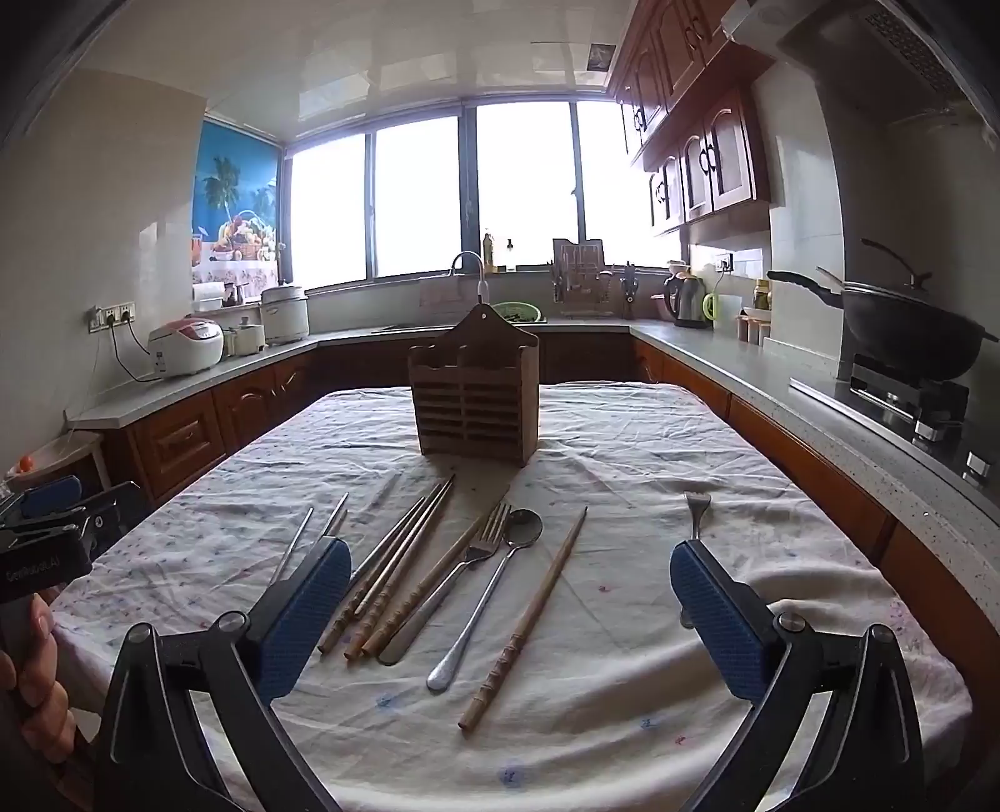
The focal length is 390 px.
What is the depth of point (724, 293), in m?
1.600
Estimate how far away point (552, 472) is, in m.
0.432
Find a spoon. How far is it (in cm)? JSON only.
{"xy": [522, 523], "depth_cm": 32.0}
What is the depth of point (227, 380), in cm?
107.8
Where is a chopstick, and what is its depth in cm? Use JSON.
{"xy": [532, 613], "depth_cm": 23.2}
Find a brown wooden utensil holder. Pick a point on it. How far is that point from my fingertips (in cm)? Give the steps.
Where the fingertips would meet: at (511, 535), depth: about 12.9 cm
Brown wooden utensil holder: at (474, 381), depth: about 43.7 cm
Forward = object depth - fingertip depth = 43.7 - 12.9 = 30.8 cm
Right of the fingertips: about -4.0 cm
Down from the fingertips: about -9.0 cm
Straight-line distance = sqrt(forward^2 + right^2 + down^2) = sqrt(30.8^2 + (-4.0)^2 + (-9.0)^2) = 32.3 cm
